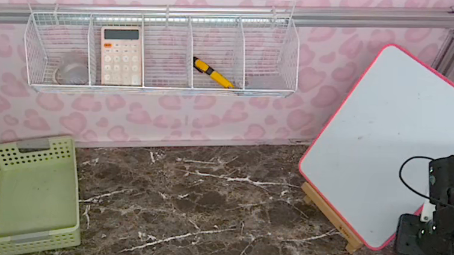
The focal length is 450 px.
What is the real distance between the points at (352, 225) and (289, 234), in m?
0.14
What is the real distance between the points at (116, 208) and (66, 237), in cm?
16.1
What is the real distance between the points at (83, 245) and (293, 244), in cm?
48.3
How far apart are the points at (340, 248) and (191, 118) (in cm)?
49.6
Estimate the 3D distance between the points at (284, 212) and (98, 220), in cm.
44.9
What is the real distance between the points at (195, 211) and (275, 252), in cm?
21.0
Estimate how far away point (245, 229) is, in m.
1.06
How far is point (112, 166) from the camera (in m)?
1.19
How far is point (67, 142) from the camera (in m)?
1.15
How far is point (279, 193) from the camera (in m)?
1.13
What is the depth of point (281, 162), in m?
1.20
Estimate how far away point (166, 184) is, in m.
1.15
